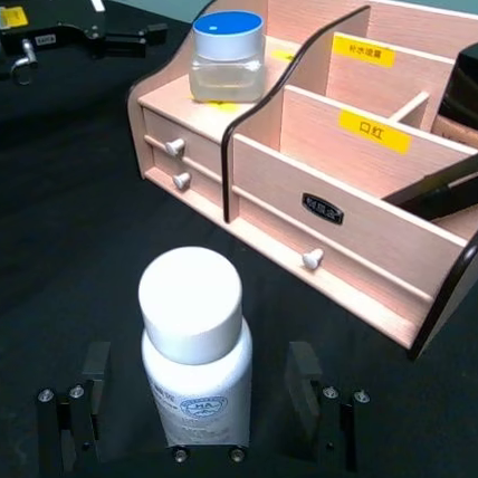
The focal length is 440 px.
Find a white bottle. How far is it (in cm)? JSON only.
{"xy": [196, 336], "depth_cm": 14.3}
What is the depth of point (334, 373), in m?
0.270
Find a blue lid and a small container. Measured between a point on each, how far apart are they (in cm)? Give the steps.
Blue lid: pixel (232, 21), depth: about 33.7 cm
Small container: pixel (228, 72), depth: about 33.6 cm
Difference in the image plane: about 4.0 cm
Depth difference = 33.7 - 33.6 = 0.1 cm
Total distance = sqrt(difference in the image plane^2 + depth difference^2) = sqrt(4.0^2 + 0.1^2) = 4.0 cm
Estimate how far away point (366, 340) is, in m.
0.284
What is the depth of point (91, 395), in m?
0.139
